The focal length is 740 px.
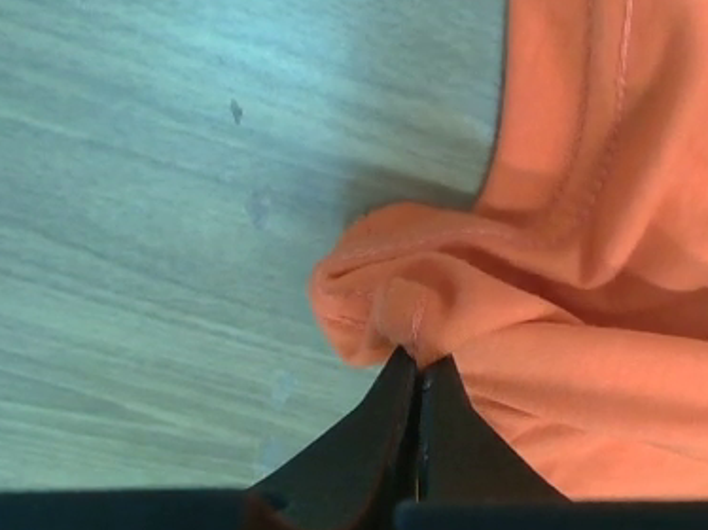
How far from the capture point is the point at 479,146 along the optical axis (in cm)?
17.5

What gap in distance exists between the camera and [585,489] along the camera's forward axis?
220 millimetres

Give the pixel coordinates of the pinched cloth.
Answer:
[411, 318]

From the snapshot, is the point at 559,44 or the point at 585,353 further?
the point at 585,353

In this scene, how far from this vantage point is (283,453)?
0.783ft

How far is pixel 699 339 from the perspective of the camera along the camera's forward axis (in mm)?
193

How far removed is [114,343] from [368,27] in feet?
0.381

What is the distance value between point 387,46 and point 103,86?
0.214ft

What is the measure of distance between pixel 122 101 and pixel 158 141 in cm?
1.2

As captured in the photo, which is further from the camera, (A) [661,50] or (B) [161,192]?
(B) [161,192]

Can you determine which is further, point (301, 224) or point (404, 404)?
point (301, 224)

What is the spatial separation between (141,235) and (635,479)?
6.24 inches

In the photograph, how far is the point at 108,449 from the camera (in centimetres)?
24.3

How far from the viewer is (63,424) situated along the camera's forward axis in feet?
0.782

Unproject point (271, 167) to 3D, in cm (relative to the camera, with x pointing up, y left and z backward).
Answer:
(2.4, 1.9, -18.4)

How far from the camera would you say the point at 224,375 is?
22.2cm

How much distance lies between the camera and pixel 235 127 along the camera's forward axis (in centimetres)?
17.9

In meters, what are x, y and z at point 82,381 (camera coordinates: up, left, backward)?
(-0.034, 0.078, -0.228)
